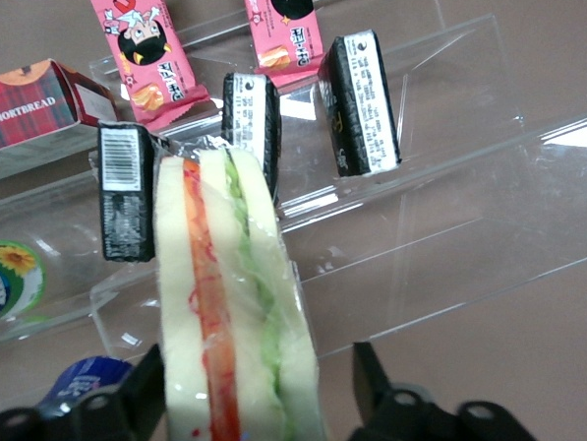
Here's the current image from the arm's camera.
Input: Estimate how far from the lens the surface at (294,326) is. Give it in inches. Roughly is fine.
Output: About 5 in
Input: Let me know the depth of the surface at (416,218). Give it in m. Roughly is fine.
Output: About 0.35 m
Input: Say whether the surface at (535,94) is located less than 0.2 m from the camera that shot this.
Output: No
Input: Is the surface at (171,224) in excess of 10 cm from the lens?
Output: Yes
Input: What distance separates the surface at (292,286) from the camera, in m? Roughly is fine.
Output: About 0.14 m
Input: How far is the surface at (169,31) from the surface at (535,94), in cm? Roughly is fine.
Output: About 32 cm
